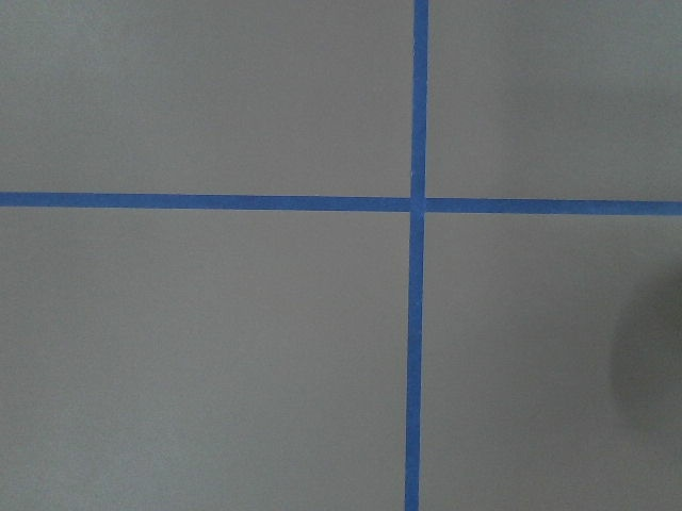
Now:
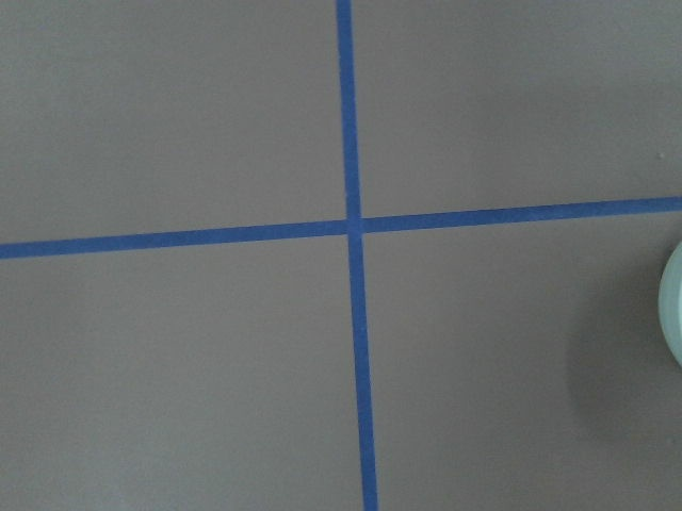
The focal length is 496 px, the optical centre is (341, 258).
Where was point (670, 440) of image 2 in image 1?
out of view
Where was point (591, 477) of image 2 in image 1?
[653, 445]
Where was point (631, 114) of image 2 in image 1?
out of view
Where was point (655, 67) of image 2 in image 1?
out of view
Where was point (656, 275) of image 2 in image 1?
out of view
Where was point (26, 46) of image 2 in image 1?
out of view
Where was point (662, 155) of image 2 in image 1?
out of view
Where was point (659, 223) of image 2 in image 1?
out of view
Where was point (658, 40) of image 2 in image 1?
out of view
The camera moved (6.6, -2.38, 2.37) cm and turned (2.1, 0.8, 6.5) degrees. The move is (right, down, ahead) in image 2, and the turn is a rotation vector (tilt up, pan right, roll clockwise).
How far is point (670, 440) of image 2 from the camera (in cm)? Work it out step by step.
Same point in image 1: out of view, so can't triangulate
Depth ≈ 32.2 cm
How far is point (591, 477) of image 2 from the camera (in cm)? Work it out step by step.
Same point in image 1: (653, 445)
Lens distortion: small
Without the rotation = (653, 445) rotated by (-2.1, -0.8, -6.5) degrees = (668, 428)
Disparity in x = 668 − 591 = 77 px
Pixels from centre = 668 − 341 = 327 px
Depth = (focal length × move right − pixels from centre × move ahead) ÷ disparity = (496 × 6.6 − 327 × 2.37) ÷ 77 = (3273.6 − 774.99) ÷ 77 = 2498.61 ÷ 77 = 32.4 cm
